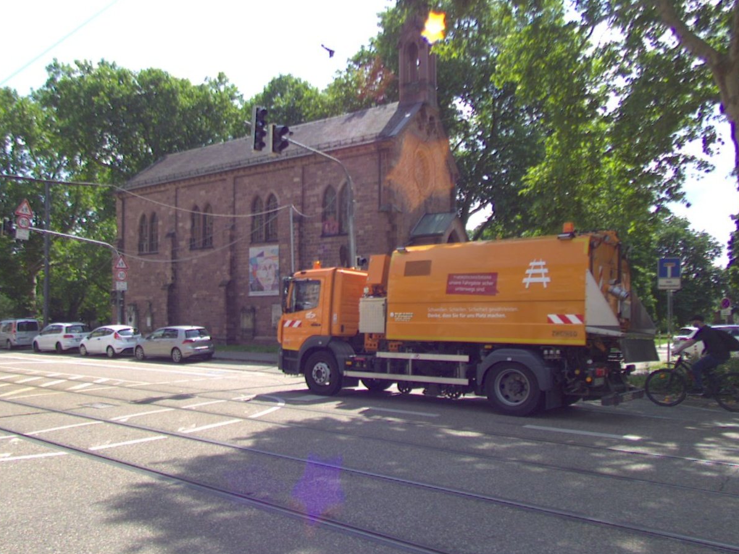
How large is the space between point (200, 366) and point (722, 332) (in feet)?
48.5

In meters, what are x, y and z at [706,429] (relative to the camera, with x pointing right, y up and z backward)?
(4.51, -2.02, -8.83)

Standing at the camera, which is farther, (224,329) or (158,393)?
(224,329)

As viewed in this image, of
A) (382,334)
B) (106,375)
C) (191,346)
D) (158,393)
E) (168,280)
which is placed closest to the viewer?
(158,393)

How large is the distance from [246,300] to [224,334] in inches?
83.5

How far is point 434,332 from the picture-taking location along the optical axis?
37.2ft

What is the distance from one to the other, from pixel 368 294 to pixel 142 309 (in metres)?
27.1

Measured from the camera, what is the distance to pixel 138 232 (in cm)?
3701

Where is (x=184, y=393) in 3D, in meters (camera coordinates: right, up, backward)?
(-3.70, -2.26, -11.92)

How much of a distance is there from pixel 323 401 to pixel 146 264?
28850 mm

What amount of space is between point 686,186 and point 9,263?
47.9m

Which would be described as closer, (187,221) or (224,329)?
(224,329)

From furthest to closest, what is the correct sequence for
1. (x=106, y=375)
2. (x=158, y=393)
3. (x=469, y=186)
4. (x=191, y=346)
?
(x=469, y=186) > (x=191, y=346) > (x=106, y=375) > (x=158, y=393)

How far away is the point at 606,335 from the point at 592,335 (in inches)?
7.7

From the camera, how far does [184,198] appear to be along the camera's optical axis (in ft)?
115

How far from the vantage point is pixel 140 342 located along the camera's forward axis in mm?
25845

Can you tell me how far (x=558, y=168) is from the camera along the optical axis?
19914mm

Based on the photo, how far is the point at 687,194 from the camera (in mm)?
16640

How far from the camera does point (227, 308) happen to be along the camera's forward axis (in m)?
32.3

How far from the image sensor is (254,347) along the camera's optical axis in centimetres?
2899

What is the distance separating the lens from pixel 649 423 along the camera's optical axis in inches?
365

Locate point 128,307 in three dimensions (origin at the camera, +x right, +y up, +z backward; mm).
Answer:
(-14931, -1823, -36630)
